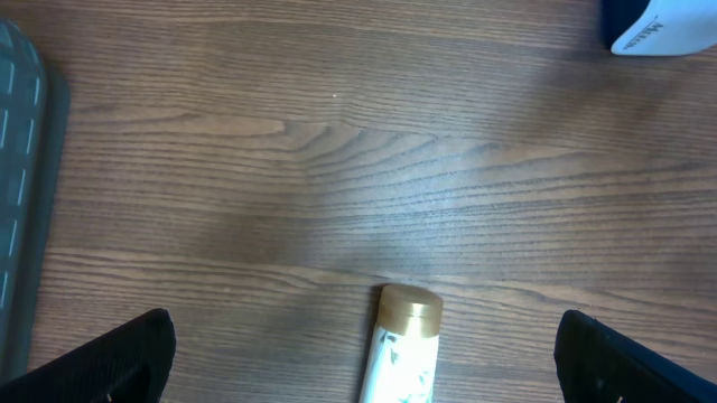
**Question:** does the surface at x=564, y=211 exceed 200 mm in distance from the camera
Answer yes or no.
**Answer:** yes

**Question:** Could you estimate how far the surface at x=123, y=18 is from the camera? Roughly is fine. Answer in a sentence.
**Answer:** The range from the camera to the surface at x=123, y=18 is 311 mm.

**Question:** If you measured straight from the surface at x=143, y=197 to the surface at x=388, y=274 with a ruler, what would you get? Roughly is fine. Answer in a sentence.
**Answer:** In the real scene, the surface at x=143, y=197 and the surface at x=388, y=274 are separated by 215 mm, point to point.

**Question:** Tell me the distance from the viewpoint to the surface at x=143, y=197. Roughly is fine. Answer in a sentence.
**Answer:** The range from the camera to the surface at x=143, y=197 is 303 mm.

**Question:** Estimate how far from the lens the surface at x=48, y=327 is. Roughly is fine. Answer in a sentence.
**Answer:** The camera is separated from the surface at x=48, y=327 by 294 mm.

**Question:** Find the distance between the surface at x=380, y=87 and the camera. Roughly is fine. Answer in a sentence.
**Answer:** The picture puts the surface at x=380, y=87 at a depth of 316 mm.

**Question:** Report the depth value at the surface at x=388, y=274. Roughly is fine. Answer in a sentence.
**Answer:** As far as I can tell, the surface at x=388, y=274 is 306 mm from the camera.

